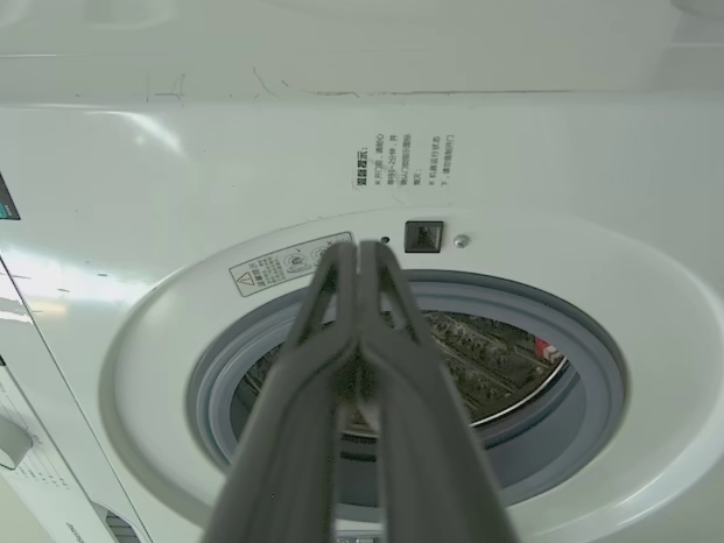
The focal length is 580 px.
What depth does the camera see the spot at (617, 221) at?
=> 30.6 centimeters
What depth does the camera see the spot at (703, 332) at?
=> 40.0 centimeters
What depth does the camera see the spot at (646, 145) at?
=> 27.5 centimeters
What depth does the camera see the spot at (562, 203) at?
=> 29.7 centimeters
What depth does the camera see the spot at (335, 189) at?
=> 28.9 centimeters
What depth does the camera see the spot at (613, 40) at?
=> 30.0 centimeters
